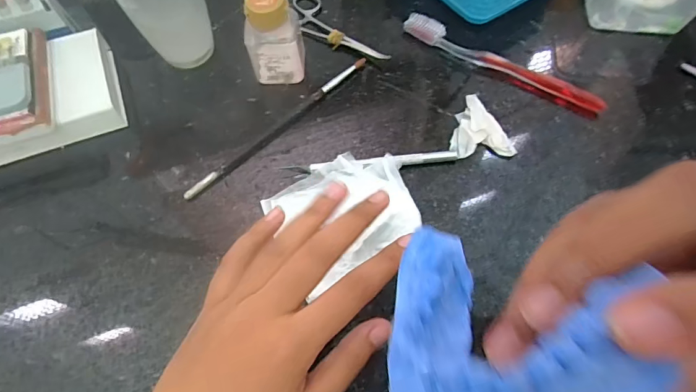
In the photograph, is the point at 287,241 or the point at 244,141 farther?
the point at 244,141

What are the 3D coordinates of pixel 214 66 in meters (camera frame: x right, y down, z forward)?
(-0.121, -0.117, 0.385)

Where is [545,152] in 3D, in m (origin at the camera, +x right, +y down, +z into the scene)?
(0.161, -0.036, 0.328)

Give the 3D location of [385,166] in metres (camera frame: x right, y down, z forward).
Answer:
(0.029, -0.022, 0.317)

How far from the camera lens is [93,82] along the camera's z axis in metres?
0.345

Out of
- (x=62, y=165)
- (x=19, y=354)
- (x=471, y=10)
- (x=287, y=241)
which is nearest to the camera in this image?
(x=287, y=241)

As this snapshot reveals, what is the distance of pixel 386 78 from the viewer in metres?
0.369

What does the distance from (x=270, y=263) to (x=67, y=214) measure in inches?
8.25

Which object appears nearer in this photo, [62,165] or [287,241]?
[287,241]

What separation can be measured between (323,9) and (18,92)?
25.8 centimetres

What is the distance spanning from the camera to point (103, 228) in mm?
316

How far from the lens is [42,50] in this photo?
1.139 ft

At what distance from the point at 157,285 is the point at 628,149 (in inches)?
14.89

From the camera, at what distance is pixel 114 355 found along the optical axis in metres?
0.273

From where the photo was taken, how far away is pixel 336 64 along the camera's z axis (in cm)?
38.1

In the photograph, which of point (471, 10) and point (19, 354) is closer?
point (19, 354)

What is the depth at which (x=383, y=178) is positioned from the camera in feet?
1.041

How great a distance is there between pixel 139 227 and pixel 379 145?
194mm

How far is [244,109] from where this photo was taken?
0.361 meters

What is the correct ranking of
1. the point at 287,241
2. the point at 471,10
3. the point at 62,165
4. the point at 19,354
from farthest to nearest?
the point at 471,10 > the point at 62,165 > the point at 19,354 > the point at 287,241

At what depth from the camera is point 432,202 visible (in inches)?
12.31

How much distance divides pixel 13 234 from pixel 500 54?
1.362 feet

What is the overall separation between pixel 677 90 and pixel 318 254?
35.1cm
